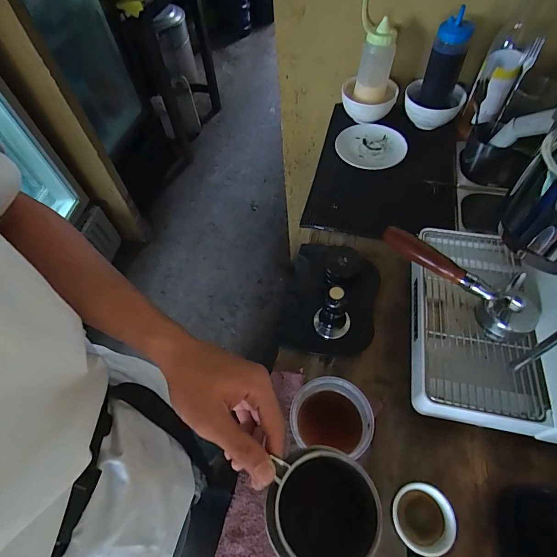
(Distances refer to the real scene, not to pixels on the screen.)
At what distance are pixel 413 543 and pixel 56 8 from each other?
1765 millimetres

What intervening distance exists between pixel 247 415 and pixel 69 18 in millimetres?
1613

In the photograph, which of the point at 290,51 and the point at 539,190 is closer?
the point at 539,190

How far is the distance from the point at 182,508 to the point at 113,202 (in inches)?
53.41

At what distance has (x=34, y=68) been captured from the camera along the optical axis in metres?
0.99

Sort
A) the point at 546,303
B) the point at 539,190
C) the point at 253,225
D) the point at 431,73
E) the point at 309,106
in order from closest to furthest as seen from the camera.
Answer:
the point at 539,190, the point at 546,303, the point at 431,73, the point at 309,106, the point at 253,225

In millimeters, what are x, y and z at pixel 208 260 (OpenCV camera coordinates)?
(-321, -83, 1585)

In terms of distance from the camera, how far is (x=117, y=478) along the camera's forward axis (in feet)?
0.94

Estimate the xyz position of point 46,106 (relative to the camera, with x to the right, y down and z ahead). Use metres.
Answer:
(-0.714, -0.529, 1.069)

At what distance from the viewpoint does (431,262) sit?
1.623 feet

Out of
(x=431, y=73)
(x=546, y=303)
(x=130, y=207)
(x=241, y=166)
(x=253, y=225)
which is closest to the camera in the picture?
(x=546, y=303)

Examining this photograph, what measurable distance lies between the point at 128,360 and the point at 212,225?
4.522 feet

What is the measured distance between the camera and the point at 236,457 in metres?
0.26

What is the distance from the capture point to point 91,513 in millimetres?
269

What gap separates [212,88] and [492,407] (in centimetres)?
231.0

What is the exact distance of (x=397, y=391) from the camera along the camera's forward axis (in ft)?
1.61

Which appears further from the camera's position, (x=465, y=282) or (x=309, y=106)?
(x=309, y=106)

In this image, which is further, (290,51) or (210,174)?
(210,174)

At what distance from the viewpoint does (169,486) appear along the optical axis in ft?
1.08

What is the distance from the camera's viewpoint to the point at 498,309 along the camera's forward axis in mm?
457

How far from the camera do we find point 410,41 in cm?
74.6

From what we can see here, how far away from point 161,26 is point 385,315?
91.67 inches

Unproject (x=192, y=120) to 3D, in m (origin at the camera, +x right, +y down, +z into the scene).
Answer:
(-0.479, -0.882, 1.948)
